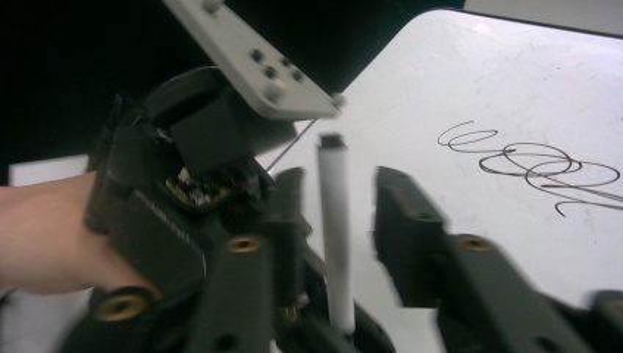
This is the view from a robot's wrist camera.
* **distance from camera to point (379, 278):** 0.233 m.
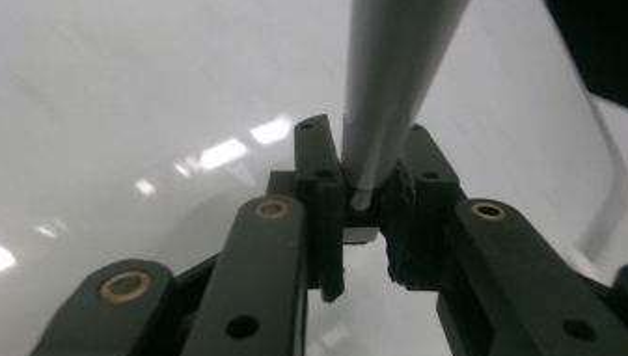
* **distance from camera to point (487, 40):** 0.220 m.
